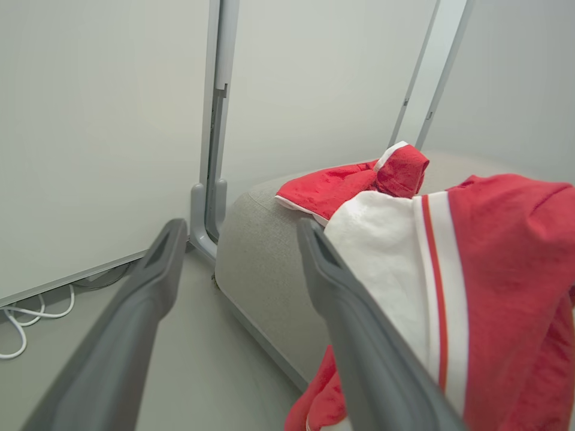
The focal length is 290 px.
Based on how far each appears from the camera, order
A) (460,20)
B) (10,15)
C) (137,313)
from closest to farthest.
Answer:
(137,313) → (10,15) → (460,20)

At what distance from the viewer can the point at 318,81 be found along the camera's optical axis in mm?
931

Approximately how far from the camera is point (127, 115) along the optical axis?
1.804ft

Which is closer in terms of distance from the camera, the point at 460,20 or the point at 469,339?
the point at 469,339

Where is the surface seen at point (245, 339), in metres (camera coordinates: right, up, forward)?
(-0.095, -0.278, 0.656)

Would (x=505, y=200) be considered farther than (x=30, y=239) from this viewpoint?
No

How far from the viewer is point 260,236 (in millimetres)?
496

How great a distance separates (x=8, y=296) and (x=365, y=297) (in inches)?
29.43

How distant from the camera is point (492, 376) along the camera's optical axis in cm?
13.9

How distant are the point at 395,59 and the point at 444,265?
4.181 ft

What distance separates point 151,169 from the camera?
25.26 inches

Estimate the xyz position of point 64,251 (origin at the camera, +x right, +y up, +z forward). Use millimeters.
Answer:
(-476, -79, 569)

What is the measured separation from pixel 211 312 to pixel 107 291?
0.877ft

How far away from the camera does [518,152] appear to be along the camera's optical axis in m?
1.167

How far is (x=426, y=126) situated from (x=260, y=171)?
0.896 m

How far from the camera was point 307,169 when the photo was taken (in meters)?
1.109

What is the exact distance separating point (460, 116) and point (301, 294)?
4.004 feet

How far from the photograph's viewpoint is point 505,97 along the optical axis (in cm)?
114.9

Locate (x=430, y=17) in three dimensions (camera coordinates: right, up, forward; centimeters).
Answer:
(59.7, 83.2, 124.3)

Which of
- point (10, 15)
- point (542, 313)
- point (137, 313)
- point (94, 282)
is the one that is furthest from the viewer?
point (94, 282)

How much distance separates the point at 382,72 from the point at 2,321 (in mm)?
1409

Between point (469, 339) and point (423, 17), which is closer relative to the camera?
point (469, 339)

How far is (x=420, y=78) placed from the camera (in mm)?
1348
